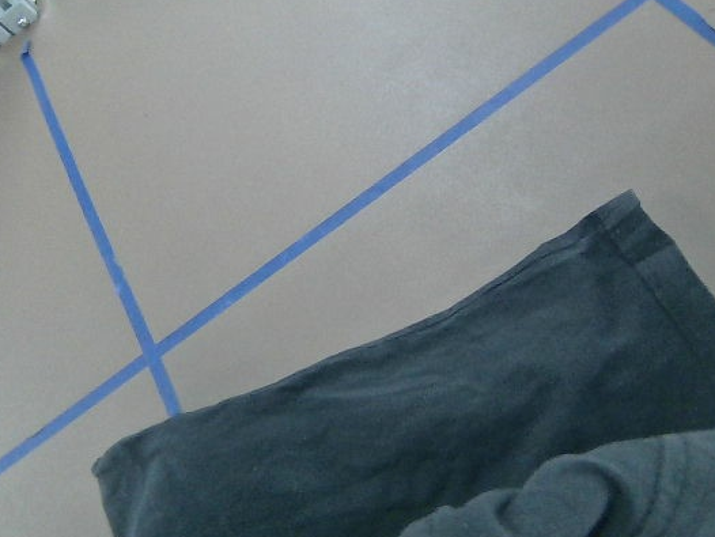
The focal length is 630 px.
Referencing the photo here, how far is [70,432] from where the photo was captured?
1.348ft

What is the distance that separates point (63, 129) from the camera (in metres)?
0.53

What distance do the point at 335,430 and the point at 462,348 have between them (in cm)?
8.3

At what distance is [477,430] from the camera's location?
318 millimetres

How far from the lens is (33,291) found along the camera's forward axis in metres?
0.47

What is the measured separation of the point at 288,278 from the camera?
39.7cm

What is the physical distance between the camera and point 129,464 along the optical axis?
37.4 centimetres

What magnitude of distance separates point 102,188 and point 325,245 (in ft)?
0.66

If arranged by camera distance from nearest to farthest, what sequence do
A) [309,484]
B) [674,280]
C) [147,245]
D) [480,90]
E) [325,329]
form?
[674,280] → [309,484] → [325,329] → [480,90] → [147,245]

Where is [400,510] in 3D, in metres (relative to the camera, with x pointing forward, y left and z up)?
(0.317, -0.022, -0.123)

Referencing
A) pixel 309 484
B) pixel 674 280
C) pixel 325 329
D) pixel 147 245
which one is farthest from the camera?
pixel 147 245

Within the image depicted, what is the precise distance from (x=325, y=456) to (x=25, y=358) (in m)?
0.24

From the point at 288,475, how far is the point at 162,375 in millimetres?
114

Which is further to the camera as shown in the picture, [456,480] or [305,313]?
[305,313]

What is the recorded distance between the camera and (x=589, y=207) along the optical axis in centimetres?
34.9

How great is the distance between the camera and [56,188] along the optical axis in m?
0.50

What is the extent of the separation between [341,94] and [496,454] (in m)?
0.26

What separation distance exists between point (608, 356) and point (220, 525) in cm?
22.5

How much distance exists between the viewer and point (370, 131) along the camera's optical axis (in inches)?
16.50

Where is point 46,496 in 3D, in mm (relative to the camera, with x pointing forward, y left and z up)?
(398, 195, -143)

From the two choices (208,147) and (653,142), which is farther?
(208,147)

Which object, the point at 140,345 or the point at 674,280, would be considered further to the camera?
the point at 140,345

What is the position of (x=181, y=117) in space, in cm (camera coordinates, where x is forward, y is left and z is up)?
(48.7, 13.4, 11.5)
